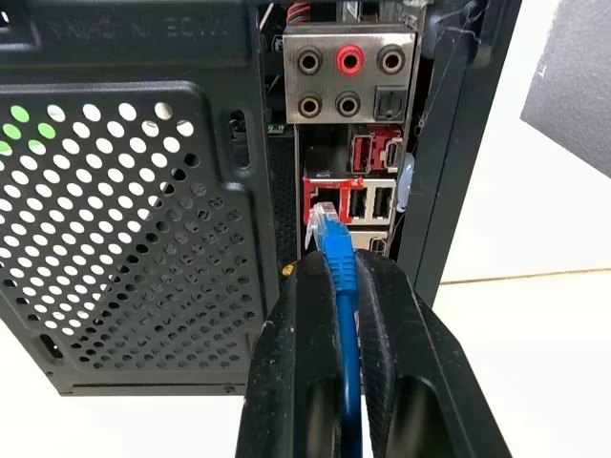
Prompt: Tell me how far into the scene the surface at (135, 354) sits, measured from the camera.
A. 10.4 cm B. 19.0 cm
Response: B. 19.0 cm

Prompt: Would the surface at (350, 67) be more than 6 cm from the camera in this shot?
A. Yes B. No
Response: A. Yes

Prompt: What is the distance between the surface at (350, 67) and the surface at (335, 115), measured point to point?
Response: 1.5 cm

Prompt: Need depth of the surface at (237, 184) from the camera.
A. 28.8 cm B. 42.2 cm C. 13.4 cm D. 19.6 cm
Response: C. 13.4 cm

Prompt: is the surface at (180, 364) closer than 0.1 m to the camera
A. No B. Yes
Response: A. No

